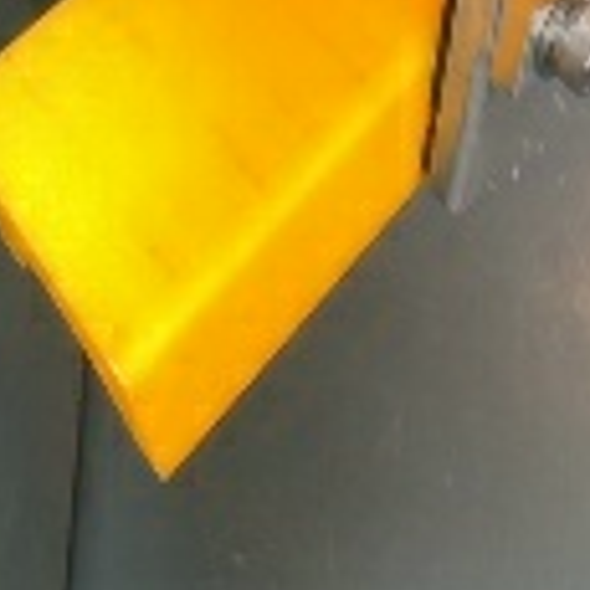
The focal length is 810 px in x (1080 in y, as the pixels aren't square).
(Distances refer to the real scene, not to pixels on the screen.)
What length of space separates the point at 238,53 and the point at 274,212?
2.1 centimetres

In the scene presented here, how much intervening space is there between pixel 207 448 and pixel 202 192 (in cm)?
12.4

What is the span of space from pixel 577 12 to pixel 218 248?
56mm

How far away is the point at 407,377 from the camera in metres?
0.234

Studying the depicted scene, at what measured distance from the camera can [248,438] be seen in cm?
22.8

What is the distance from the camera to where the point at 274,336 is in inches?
4.93

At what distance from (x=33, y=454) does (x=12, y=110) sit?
10.7cm

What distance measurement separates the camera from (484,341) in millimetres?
238

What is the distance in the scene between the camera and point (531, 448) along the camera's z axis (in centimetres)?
22.7

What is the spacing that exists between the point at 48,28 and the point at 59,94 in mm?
11

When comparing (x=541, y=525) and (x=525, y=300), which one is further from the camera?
(x=525, y=300)

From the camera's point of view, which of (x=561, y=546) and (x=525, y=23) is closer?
(x=525, y=23)

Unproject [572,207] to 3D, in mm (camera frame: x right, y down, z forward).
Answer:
(88, -21, 254)

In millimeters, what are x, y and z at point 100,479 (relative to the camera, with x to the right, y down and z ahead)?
(-53, 37, 224)

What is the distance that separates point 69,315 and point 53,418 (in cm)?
11.1

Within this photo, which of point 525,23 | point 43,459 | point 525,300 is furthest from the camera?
point 525,300

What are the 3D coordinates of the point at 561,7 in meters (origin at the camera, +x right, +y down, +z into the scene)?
(0.038, -0.030, 0.111)

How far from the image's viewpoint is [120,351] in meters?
0.104

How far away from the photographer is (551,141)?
0.861 feet

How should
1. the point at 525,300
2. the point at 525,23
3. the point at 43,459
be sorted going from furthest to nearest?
1. the point at 525,300
2. the point at 43,459
3. the point at 525,23

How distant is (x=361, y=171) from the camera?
0.399 ft

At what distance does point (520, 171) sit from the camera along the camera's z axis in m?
0.258

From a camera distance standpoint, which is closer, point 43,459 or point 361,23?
point 361,23
